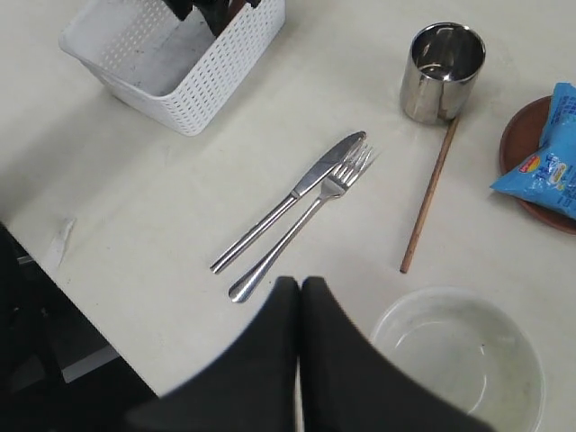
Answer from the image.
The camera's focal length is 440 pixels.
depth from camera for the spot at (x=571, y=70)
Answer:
47.3 centimetres.
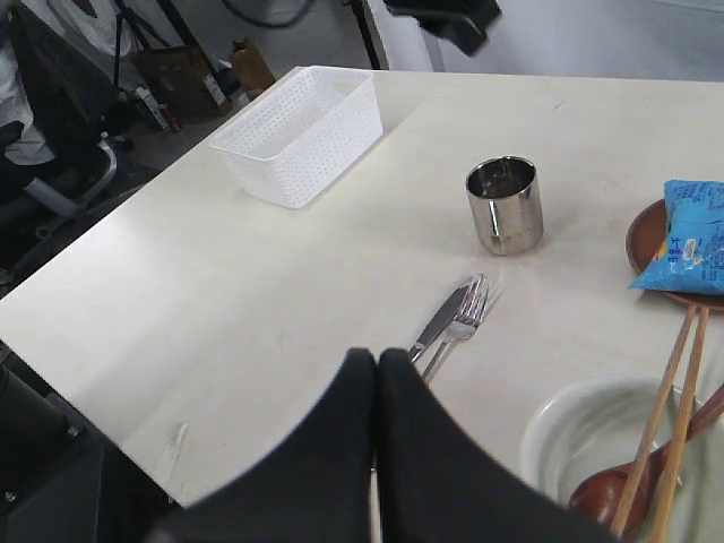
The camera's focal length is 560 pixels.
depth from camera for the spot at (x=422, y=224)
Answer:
64.3 centimetres.
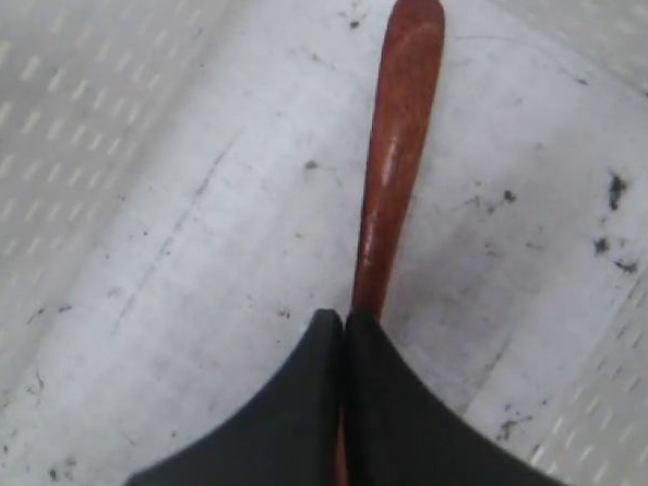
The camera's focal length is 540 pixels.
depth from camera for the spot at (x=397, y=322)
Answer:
13.9 centimetres.
